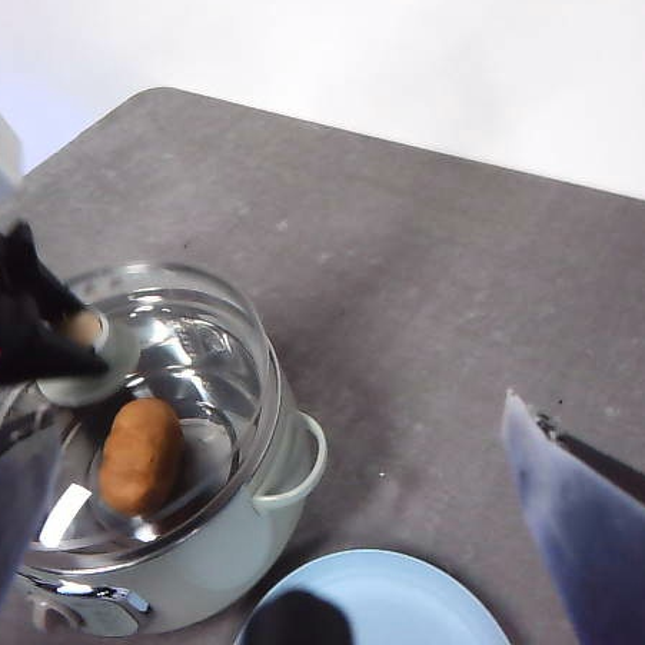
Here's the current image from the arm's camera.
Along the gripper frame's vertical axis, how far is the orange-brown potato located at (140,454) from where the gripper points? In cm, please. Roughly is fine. down 21 cm
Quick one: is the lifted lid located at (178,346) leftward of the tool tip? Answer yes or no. yes
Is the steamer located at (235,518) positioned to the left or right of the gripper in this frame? left
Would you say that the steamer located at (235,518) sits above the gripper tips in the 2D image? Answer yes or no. no
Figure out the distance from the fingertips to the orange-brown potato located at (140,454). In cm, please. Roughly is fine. 37 cm
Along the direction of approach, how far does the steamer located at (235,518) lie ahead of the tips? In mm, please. 223 mm
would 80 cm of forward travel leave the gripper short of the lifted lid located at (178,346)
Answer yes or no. no
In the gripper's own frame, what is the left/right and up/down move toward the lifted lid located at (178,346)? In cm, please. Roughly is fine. left 9 cm and down 16 cm
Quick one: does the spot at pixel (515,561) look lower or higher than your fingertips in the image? lower
